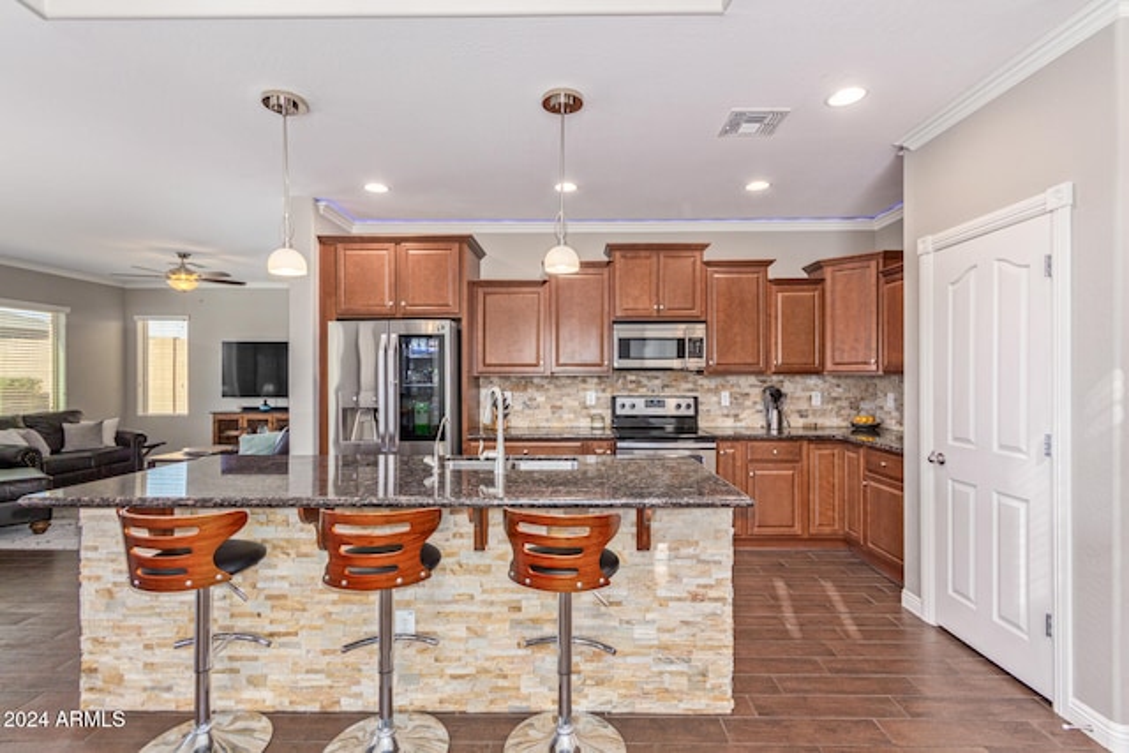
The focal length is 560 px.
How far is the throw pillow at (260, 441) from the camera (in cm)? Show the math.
Edges: (238, 445), (278, 442)
Physical size: about 36.3 cm
Apparent size = sqrt((278 - 238)^2 + (445 - 442)^2) = 40 px
Depth = focal length * physical size / apparent size = 560 * 36.3 / 40 = 508.2 cm
